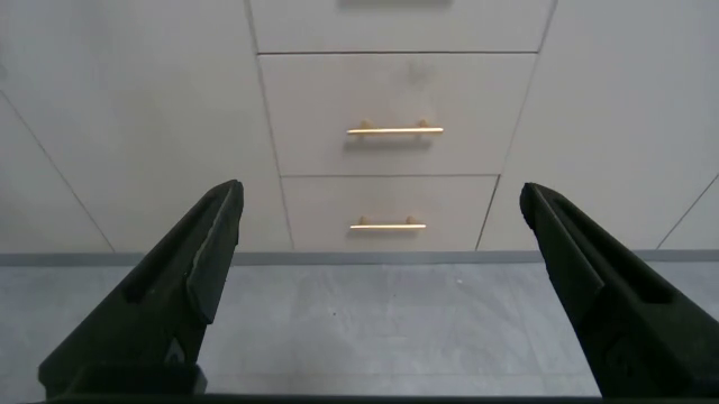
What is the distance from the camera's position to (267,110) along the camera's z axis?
571mm

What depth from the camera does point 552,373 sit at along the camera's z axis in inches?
27.39

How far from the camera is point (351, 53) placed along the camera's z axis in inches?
20.13

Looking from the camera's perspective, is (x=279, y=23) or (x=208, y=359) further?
(x=208, y=359)

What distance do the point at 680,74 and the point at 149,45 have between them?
2.498 feet

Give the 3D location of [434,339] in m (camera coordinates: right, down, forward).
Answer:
(0.158, 0.281, 0.749)

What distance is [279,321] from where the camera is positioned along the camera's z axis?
78.6cm

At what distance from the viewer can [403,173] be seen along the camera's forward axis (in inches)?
25.73

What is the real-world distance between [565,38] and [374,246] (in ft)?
1.636

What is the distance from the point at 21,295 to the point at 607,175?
126.6 cm

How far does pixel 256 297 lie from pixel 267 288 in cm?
3.2

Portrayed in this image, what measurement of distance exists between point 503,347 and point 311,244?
1.460 ft

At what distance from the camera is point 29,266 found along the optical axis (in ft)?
2.965

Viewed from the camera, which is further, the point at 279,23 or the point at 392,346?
the point at 392,346

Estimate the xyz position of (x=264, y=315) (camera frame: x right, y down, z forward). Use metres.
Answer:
(-0.201, 0.247, 0.798)

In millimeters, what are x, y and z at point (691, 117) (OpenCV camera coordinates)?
(536, -137, 582)

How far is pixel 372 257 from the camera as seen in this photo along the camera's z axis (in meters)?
0.884

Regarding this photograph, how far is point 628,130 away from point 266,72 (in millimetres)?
584

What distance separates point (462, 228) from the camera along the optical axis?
75.0 centimetres

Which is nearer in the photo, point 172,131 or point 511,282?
point 172,131

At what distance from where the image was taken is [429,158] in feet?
2.075
